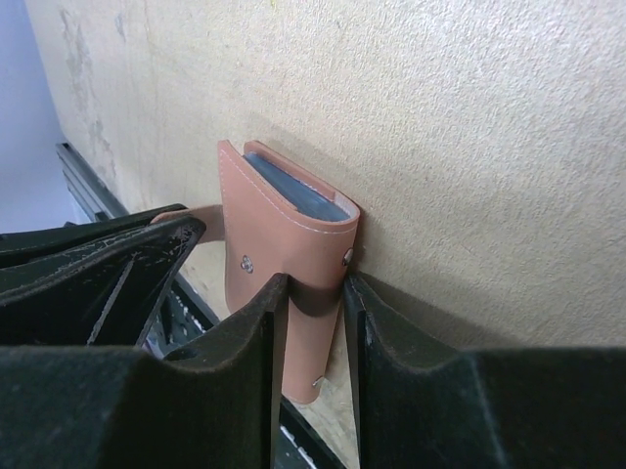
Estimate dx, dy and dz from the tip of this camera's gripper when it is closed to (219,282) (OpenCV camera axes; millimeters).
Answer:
(-67, 14, 113)

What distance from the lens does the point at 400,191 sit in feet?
0.393

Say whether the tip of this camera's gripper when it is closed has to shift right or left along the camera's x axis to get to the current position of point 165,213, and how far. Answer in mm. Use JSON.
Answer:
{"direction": "left", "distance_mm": 70}

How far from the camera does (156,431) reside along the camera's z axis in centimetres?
3.8

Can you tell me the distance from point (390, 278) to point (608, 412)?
0.105 meters

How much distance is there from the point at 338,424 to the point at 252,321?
132 mm

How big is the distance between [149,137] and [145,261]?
0.471 feet

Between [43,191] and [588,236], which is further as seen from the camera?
[43,191]

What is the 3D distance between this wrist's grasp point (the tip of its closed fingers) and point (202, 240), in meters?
0.076

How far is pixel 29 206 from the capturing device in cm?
59.6

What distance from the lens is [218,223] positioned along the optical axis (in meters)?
0.196

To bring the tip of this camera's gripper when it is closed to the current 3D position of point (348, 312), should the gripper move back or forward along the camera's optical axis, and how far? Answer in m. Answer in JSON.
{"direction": "back", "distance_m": 0.021}

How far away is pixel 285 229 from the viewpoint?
13.2cm

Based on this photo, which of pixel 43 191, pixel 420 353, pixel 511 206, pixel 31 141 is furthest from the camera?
pixel 43 191

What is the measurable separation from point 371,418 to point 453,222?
58 mm

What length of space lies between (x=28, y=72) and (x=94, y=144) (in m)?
0.214

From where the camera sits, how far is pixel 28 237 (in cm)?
15.5

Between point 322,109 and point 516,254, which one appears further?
point 322,109

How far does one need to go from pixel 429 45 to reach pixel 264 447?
10.6 cm

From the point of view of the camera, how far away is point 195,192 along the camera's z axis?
24.4cm

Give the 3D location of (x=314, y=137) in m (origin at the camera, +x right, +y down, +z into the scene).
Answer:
(-0.002, -0.038, 0.143)

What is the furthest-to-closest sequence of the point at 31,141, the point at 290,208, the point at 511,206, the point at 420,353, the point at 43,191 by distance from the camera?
the point at 43,191
the point at 31,141
the point at 290,208
the point at 511,206
the point at 420,353

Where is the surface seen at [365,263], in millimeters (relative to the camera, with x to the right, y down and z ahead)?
(17, 9, 143)

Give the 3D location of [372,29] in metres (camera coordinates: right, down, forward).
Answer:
(0.015, -0.060, 0.109)

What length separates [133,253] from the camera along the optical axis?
0.165 m

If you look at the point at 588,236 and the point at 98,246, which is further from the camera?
the point at 98,246

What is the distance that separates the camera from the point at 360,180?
0.432ft
